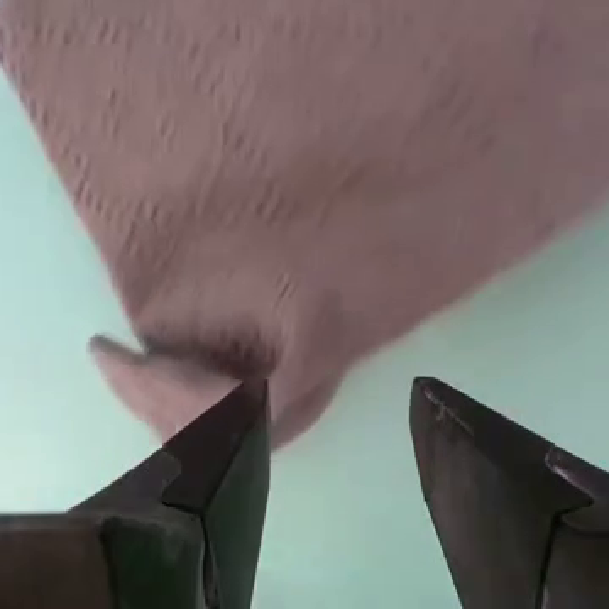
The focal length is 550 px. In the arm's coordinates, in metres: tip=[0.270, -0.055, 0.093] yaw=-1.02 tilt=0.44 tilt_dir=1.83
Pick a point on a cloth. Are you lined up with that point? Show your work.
Cloth: at (281, 117)
Spot straight below the gripper: (420, 316)
Gap right in the image ≈ -0.043 m
Gap up in the image ≈ 0.063 m
Image right, in the arm's axes = (cos(yaw), sin(yaw)) = (cos(-1.02), sin(-1.02)) = (0.523, -0.852)
Image up, in the arm's axes = (-sin(yaw), cos(yaw)) = (0.852, 0.523)
Move = gap right × image right + gap up × image up = -0.043 × (0.523, -0.852) + 0.063 × (0.852, 0.523) = (0.031, 0.070) m
New position = tip + move = (0.270, -0.055) + (0.031, 0.070) = (0.301, 0.015) m
Distance to move = √(0.031² + 0.070²) = 0.077 m
Lined up (within 0.02 m)? 0.077 ≥ 0.02, so no
